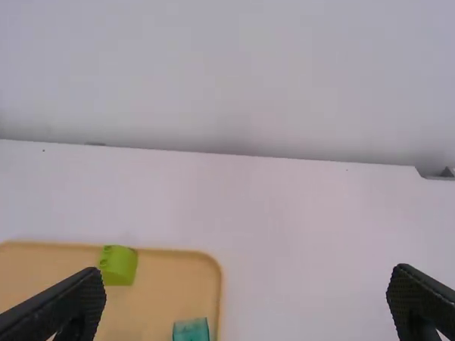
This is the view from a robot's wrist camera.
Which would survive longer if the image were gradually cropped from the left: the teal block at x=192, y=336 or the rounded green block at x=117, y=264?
the teal block

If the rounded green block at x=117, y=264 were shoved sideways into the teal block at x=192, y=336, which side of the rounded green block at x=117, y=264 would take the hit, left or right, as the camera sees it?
right

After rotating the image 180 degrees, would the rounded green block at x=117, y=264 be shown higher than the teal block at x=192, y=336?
no

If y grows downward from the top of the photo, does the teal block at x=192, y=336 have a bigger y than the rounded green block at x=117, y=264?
yes

